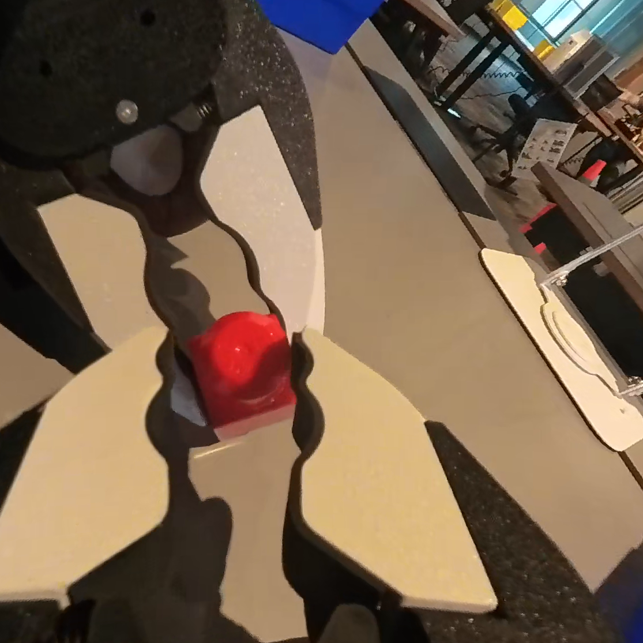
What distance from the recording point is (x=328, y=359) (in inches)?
4.37

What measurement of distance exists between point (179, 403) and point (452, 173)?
1.858 ft

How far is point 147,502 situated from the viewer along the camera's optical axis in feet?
0.219

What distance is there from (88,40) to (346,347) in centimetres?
20.1

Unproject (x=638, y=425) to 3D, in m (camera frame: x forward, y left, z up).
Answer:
(0.526, -0.307, -0.109)

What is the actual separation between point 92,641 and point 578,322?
647 mm

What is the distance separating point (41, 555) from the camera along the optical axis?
0.184ft

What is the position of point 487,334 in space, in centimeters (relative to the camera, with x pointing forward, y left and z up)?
(42.7, -13.4, -1.4)

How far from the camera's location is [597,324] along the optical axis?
73.06 inches

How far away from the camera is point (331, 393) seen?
9.9 centimetres

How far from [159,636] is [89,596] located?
0.319ft

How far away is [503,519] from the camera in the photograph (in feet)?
0.248

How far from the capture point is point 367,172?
0.466 m

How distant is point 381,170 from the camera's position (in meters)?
0.490

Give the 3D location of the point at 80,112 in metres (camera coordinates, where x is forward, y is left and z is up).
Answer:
(0.122, 0.066, 0.057)

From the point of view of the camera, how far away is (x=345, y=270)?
335 millimetres
